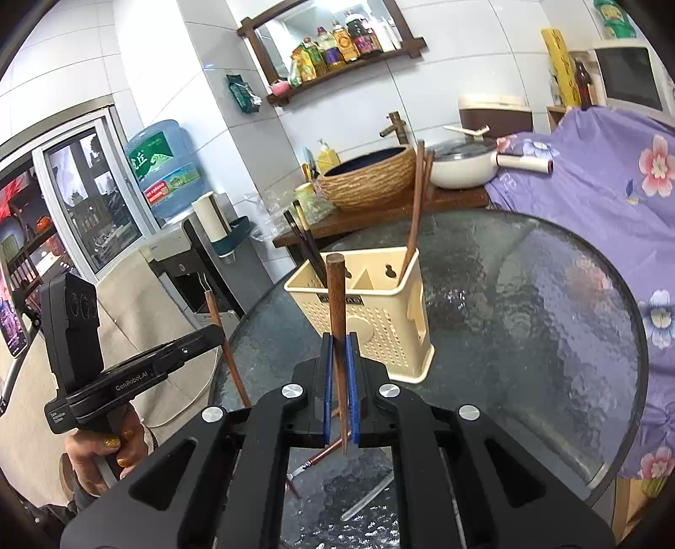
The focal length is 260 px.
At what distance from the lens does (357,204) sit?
0.863 m

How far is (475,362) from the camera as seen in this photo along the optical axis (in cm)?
28.1

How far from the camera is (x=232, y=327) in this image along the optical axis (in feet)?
3.373

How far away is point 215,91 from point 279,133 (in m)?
0.410

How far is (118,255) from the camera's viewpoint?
0.836 metres

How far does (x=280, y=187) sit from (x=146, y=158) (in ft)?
1.971

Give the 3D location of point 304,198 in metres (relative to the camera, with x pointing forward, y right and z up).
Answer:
(0.984, -0.129, 0.291)

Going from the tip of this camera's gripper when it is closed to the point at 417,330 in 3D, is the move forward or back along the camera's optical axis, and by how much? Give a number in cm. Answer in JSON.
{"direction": "forward", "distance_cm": 13.1}

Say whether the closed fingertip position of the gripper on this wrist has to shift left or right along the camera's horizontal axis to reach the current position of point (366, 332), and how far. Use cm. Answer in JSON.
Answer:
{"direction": "right", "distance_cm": 2.9}

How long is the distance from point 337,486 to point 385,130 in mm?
1087

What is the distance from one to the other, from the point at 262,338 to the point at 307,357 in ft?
0.429

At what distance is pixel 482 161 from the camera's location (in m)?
0.618

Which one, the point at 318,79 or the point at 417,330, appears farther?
the point at 318,79

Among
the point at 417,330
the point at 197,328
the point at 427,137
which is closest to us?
the point at 417,330

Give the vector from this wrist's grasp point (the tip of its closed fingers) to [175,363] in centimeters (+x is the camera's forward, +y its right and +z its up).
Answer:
(2.2, -11.7, -2.8)

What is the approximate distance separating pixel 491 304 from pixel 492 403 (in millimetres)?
165

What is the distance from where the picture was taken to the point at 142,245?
910 mm

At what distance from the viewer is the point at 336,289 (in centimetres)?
10.3

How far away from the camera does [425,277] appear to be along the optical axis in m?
0.462

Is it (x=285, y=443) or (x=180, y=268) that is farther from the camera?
(x=180, y=268)

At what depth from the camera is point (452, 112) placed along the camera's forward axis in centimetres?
88.7

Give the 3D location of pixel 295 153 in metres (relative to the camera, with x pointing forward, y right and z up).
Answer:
(1.212, -0.215, 0.607)

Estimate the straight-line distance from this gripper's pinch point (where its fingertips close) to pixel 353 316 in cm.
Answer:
13.3

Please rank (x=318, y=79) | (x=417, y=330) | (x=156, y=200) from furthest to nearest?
1. (x=318, y=79)
2. (x=156, y=200)
3. (x=417, y=330)

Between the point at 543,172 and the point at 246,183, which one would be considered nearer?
the point at 543,172

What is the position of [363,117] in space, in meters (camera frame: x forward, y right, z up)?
(1.020, 0.116, 0.700)

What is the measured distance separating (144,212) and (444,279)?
4.071ft
